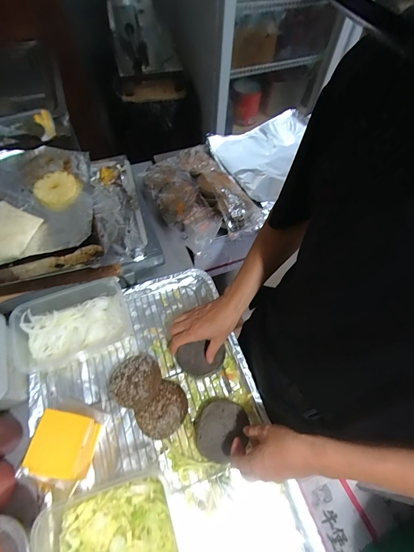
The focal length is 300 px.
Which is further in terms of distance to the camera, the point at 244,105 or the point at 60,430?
the point at 244,105

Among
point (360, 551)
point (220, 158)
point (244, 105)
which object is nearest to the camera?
point (220, 158)

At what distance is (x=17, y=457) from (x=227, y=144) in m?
0.84

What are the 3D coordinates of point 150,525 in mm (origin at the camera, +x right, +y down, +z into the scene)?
(-82, 361, 428)

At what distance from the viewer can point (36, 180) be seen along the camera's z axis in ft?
1.97

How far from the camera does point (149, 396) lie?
50.6 cm

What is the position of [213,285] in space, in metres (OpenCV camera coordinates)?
(0.013, 0.020, 0.647)

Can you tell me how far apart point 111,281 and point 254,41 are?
102.9cm

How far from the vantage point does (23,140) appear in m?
0.62

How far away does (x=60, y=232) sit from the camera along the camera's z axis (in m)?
0.55

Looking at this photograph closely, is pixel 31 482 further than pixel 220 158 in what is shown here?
No

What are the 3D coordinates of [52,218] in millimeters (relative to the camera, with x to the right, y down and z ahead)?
(-296, -111, 566)

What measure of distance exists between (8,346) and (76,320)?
11.8cm

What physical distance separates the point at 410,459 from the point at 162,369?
1.293 feet

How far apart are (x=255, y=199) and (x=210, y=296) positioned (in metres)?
0.29

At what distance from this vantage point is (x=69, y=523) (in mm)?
420

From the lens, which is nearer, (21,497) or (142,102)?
(21,497)

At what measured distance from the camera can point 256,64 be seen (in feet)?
3.72

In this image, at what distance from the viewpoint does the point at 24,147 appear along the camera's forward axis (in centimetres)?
62.4

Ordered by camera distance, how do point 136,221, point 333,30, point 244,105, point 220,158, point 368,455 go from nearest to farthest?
point 368,455 < point 136,221 < point 220,158 < point 333,30 < point 244,105

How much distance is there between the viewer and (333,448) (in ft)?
1.20

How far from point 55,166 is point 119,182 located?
13.2cm

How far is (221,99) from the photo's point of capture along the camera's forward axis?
1133 millimetres
